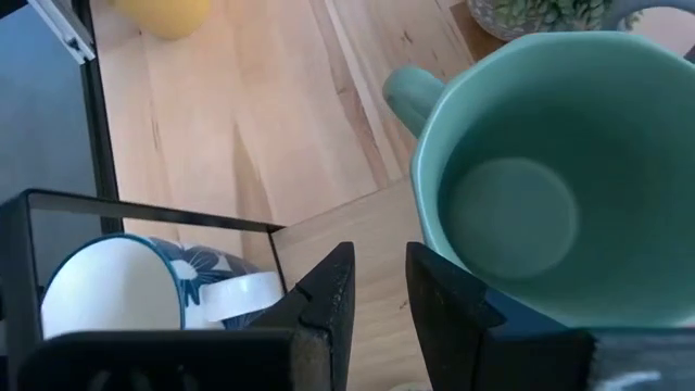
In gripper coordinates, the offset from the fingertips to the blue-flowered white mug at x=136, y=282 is 0.12 metres left, 0.04 metres down and 0.05 metres forward.
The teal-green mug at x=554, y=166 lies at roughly 0.17 metres from the camera.
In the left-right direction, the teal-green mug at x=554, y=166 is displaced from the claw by 0.08 metres right.
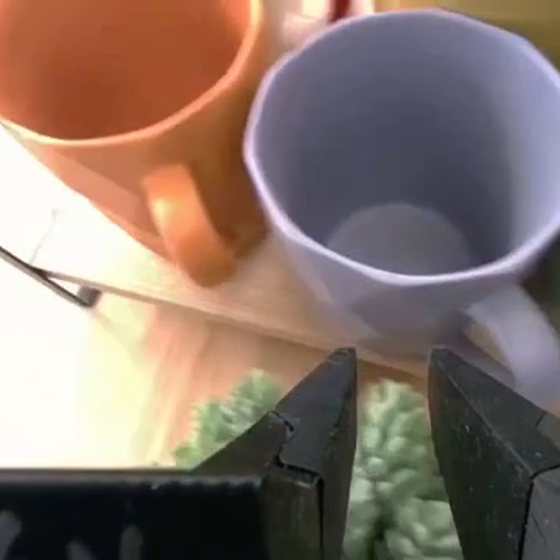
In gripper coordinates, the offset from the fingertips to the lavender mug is 0.01 metres right, 0.04 metres up and 0.10 metres forward.
